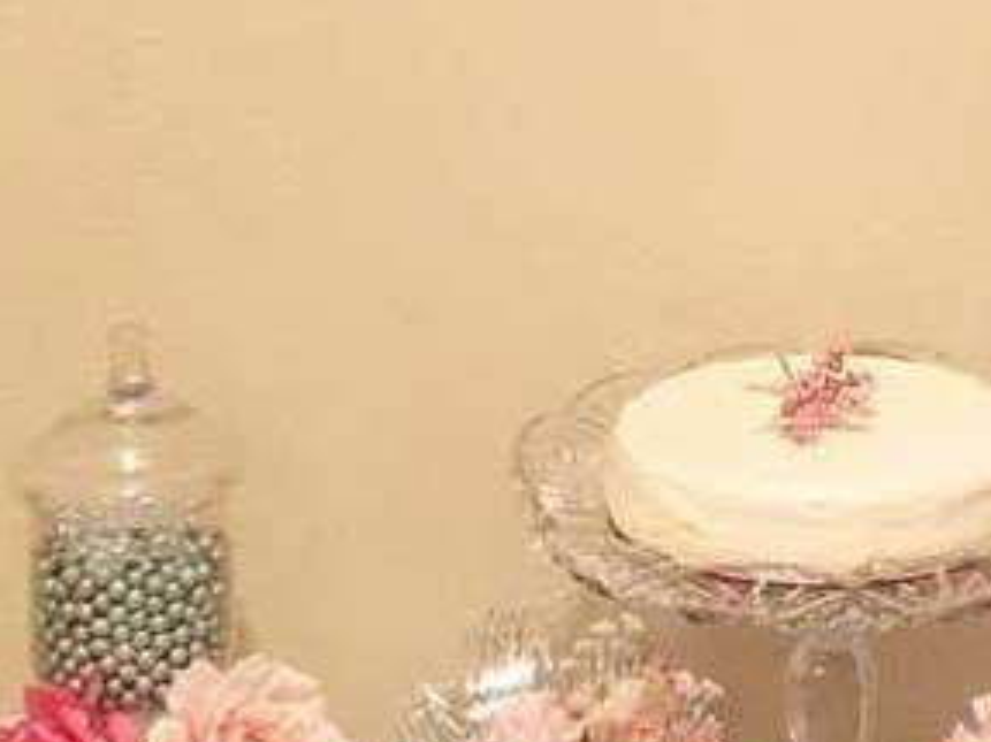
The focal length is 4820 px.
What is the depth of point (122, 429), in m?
2.443
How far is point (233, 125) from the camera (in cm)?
249.8
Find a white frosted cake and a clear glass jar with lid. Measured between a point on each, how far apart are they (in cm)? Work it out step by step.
White frosted cake: at (823, 467), depth ≈ 222.9 cm
Clear glass jar with lid: at (129, 536), depth ≈ 242.1 cm
Difference in the image plane ≈ 35.5 cm
Depth difference = 242.1 − 222.9 = 19.2 cm
Total distance = √(difference in the image plane² + depth difference²) = √(35.5² + 19.2²) = 40.4 cm
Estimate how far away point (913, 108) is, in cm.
248.8
